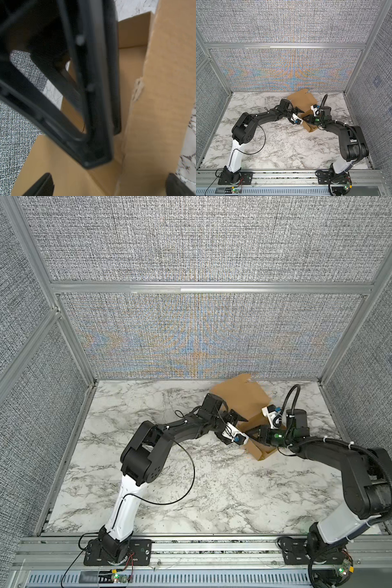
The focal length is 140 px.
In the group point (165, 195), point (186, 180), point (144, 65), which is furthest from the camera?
point (186, 180)

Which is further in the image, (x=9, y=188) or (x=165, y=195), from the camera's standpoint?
(x=9, y=188)

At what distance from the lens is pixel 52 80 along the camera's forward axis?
9.5cm

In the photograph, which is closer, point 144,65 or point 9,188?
point 144,65

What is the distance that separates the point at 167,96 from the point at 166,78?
0.033ft

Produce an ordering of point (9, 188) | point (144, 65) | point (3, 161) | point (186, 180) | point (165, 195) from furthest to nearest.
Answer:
point (3, 161) → point (9, 188) → point (186, 180) → point (165, 195) → point (144, 65)

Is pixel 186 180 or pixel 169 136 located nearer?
pixel 169 136

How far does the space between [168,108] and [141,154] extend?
3.0 cm

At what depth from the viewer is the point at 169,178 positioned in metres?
0.08

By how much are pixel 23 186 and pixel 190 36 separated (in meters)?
0.31

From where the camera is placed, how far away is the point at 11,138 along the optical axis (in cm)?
45.2

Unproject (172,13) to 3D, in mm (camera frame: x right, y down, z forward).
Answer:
(40, -42, 72)

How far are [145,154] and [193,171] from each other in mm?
68

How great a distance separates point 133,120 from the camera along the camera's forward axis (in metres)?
0.07

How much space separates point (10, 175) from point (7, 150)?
0.07 metres

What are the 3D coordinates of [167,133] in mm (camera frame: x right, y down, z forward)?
(44, 21, 83)

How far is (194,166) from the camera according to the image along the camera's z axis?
4.34 inches

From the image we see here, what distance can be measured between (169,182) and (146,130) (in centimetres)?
3.7

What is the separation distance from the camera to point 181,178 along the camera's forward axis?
11.7cm

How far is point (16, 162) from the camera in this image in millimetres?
412

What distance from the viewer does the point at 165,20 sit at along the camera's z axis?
7.1cm

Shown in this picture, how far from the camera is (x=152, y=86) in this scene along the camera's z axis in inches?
2.90

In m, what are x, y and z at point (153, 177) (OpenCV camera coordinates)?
(0.036, 0.048, 0.085)
